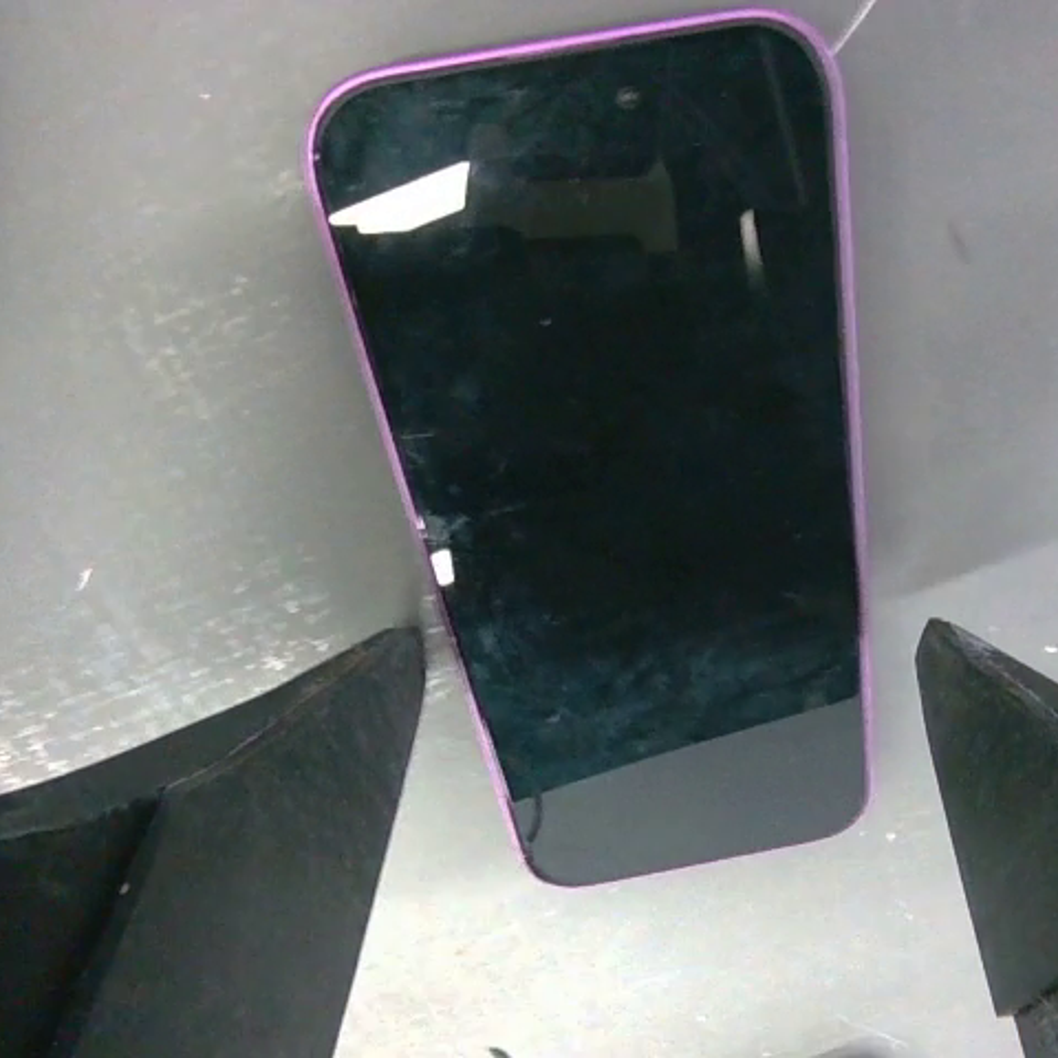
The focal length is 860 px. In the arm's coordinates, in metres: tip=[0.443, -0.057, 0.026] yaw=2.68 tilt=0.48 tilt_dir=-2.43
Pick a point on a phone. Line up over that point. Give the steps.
Phone: at (587, 232)
Where the gripper would land: (664, 640)
Offset right in the picture ≈ -0.010 m
Offset up in the picture ≈ 0.068 m
Picture right, in the arm's axes = (cos(yaw), sin(yaw)) = (cos(2.68), sin(2.68)) = (-0.895, 0.445)
Picture up, in the arm's axes = (-sin(yaw), cos(yaw)) = (-0.445, -0.895)
Move = offset right · picture right + offset up · picture up = -0.010 · (-0.895, 0.445) + 0.068 · (-0.445, -0.895) = (-0.021, -0.065) m
Target = tip + move = (0.443, -0.057) + (-0.021, -0.065) = (0.422, -0.122) m
Length of the move = √((-0.021)² + (-0.065)²) = 0.068 m
Lined up to begin with (within 0.02 m)? 0.068 ≥ 0.02, so no
